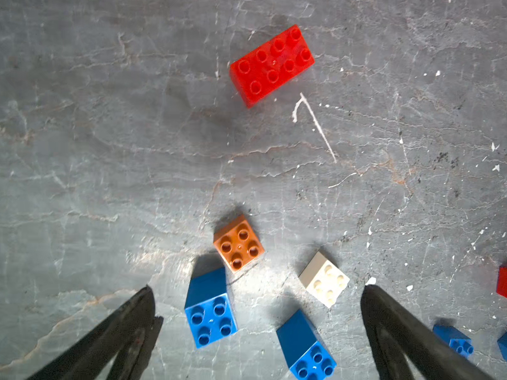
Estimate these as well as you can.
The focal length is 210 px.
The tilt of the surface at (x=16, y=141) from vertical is 90 deg.
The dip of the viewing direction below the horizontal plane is 78 deg.
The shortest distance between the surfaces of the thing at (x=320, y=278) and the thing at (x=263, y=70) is 137 millimeters.
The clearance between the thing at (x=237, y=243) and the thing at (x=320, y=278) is 49 millimeters.
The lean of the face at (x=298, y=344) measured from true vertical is 2 deg.
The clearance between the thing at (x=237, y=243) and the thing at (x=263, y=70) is 81 millimeters.
